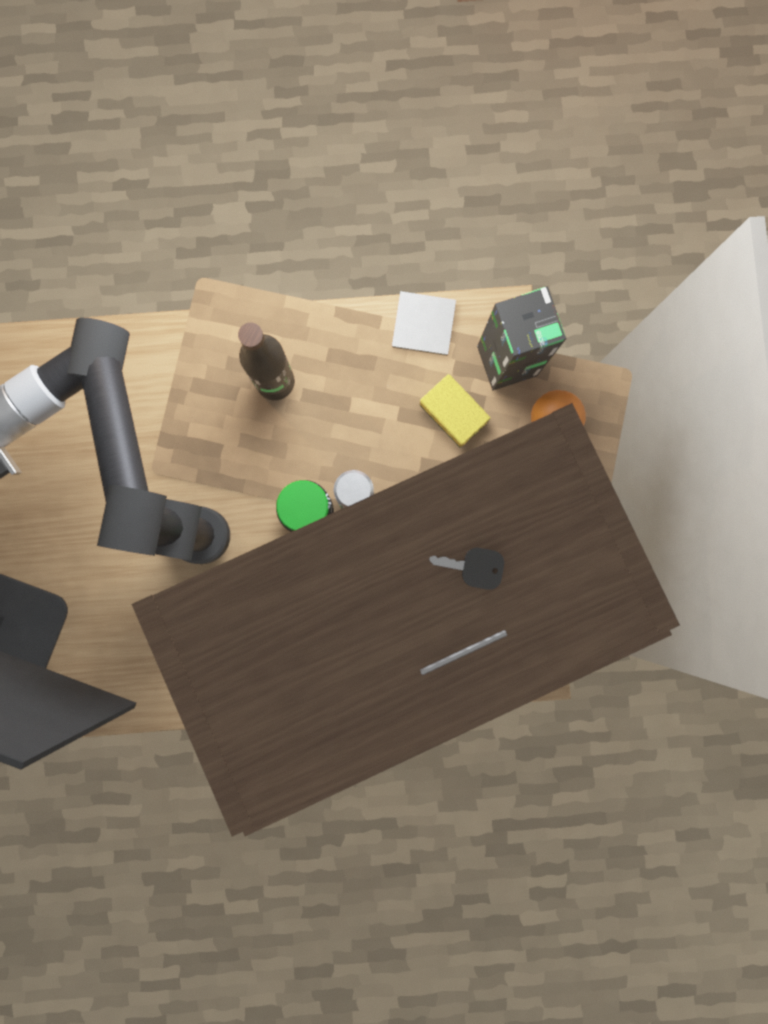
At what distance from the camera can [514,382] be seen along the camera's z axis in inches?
46.64

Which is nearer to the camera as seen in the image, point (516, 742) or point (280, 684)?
point (280, 684)

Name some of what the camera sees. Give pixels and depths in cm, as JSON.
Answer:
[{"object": "box", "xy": [520, 338], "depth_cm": 100.6}, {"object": "sponge", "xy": [454, 410], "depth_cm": 116.1}]

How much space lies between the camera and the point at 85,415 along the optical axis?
3.905 feet

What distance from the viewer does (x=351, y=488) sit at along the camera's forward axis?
104.6 centimetres

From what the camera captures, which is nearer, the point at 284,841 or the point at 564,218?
the point at 284,841

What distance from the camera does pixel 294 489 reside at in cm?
108.6

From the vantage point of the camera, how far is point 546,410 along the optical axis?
3.693ft

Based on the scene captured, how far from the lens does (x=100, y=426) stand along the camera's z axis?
913 mm

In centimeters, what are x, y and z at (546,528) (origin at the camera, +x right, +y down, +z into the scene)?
(10.7, 1.1, 52.3)

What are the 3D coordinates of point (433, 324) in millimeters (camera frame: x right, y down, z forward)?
(75, -282, 1192)

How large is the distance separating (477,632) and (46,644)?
2.789ft

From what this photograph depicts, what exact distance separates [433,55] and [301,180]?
48.8cm

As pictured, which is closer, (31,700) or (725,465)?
(31,700)

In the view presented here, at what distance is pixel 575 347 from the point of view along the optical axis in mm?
2031

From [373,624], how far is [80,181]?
196.4cm

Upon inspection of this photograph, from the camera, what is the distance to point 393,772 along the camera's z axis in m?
1.942

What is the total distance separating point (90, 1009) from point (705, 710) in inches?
65.12
